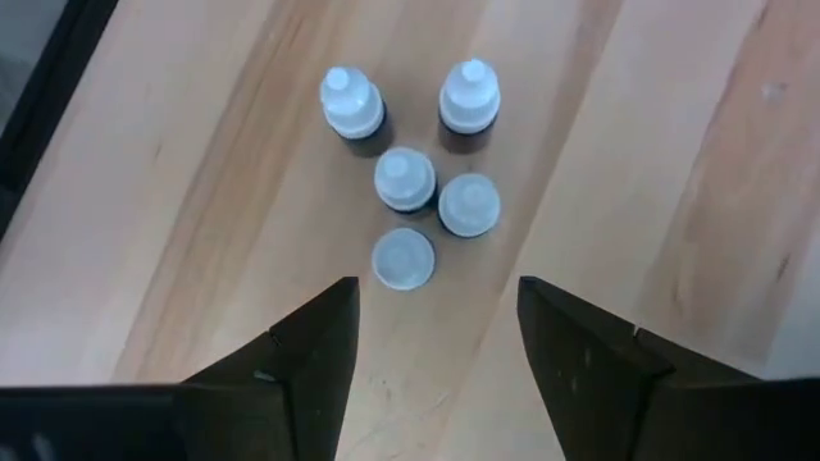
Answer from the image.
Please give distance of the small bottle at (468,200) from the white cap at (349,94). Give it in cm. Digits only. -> 4.3
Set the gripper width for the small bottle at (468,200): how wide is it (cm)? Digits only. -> 1.7
